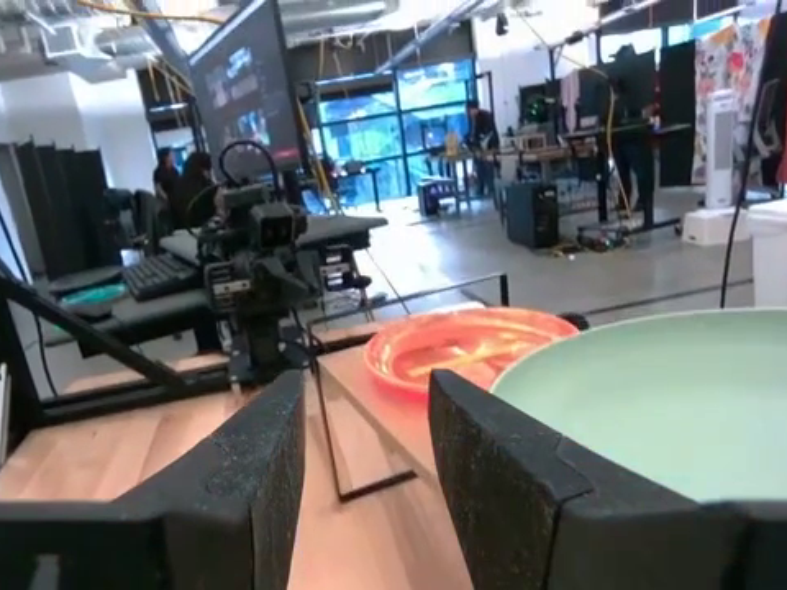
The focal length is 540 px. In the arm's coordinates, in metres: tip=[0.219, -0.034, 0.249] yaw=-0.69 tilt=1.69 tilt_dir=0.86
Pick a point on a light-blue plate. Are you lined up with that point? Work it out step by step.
Light-blue plate: pixel (704, 394)
Spot straight below the gripper: below the picture
Error right in the picture ≈ 0.174 m
Error up in the picture ≈ 0.151 m
Picture right, in the arm's axes = (cos(yaw), sin(yaw)) = (cos(-0.69), sin(-0.69)) = (0.771, -0.637)
Picture up, in the arm's axes = (-sin(yaw), cos(yaw)) = (0.637, 0.771)
Move = error right · picture right + error up · picture up = 0.174 · (0.771, -0.637) + 0.151 · (0.637, 0.771) = (0.230, 0.006) m
Goal = tip + move = (0.219, -0.034) + (0.230, 0.006) = (0.449, -0.028) m
Distance to move = √(0.230² + 0.006²) = 0.230 m
Lined up (within 0.02 m)? 0.230 ≥ 0.02, so no
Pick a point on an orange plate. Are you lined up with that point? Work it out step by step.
Orange plate: pixel (469, 341)
Spot straight below the gripper: below the picture
Error right in the picture ≈ 0.097 m
Error up in the picture ≈ 0.322 m
Picture right, in the arm's axes = (cos(yaw), sin(yaw)) = (cos(-0.69), sin(-0.69)) = (0.771, -0.637)
Picture up, in the arm's axes = (-sin(yaw), cos(yaw)) = (0.637, 0.771)
Move = error right · picture right + error up · picture up = 0.097 · (0.771, -0.637) + 0.322 · (0.637, 0.771) = (0.280, 0.186) m
Goal = tip + move = (0.219, -0.034) + (0.280, 0.186) = (0.499, 0.152) m
Distance to move = √(0.280² + 0.186²) = 0.336 m
Lined up (within 0.02 m)? 0.336 ≥ 0.02, so no
